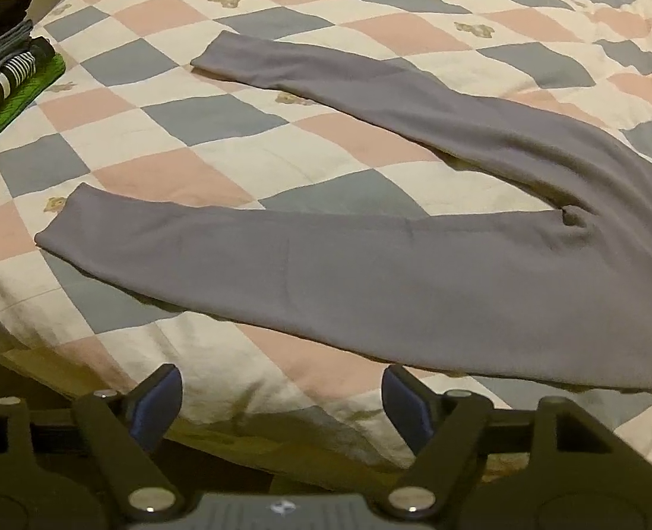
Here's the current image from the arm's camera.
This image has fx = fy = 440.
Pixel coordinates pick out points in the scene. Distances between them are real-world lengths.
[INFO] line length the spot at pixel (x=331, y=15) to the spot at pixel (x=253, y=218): 475 millimetres
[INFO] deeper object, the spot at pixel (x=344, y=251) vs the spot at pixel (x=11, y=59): The spot at pixel (x=11, y=59)
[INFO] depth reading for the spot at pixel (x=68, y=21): 777 millimetres
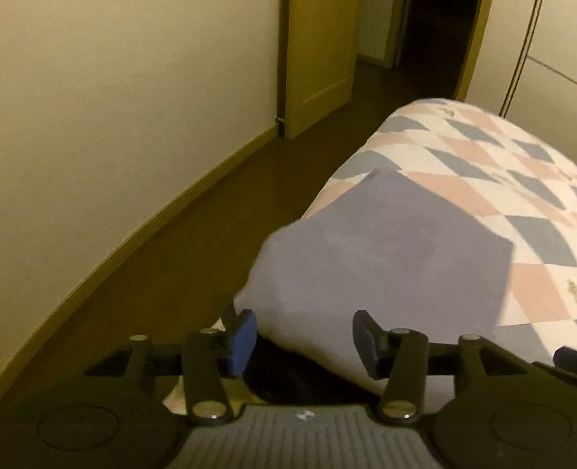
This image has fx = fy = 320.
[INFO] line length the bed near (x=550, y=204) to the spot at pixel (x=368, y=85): 2469 millimetres
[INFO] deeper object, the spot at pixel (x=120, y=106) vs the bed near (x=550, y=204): The spot at pixel (x=120, y=106)
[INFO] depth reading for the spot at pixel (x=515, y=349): 430 millimetres
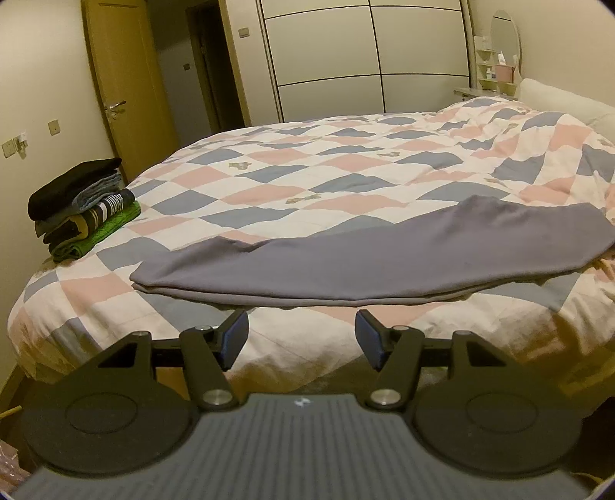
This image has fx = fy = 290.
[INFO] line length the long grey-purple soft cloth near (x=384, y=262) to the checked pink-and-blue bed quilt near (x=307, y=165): 525 millimetres
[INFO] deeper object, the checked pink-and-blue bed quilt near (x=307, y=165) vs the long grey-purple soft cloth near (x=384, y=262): The checked pink-and-blue bed quilt
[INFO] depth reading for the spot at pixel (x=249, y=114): 2235 millimetres
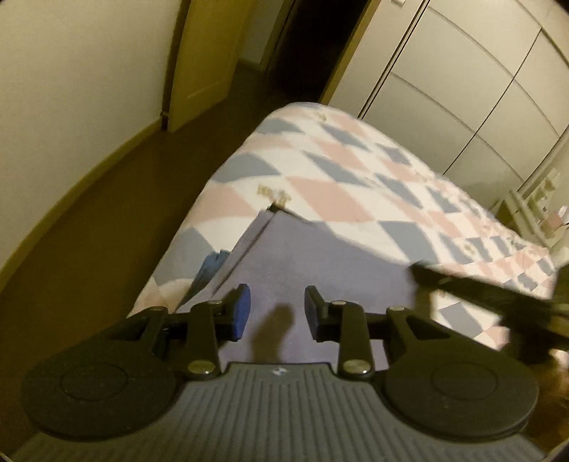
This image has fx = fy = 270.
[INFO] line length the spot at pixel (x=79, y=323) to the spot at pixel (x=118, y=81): 1219 millimetres
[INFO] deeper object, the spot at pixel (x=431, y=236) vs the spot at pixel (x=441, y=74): The spot at pixel (x=441, y=74)
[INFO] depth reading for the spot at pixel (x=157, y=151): 1556 millimetres
